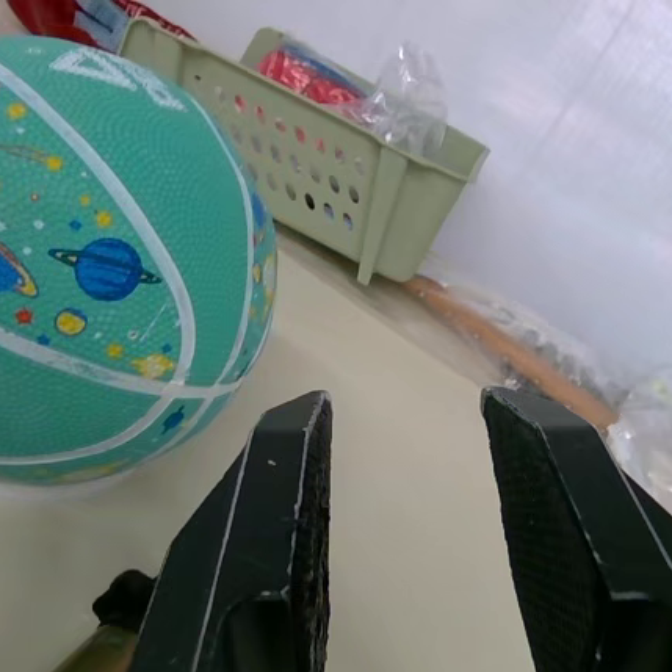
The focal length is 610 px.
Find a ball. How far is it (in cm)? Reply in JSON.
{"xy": [60, 274], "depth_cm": 17.8}
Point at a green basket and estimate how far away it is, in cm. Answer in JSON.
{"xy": [364, 196], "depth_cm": 48.4}
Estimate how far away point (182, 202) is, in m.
0.200
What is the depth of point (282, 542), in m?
0.063
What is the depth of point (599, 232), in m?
0.673
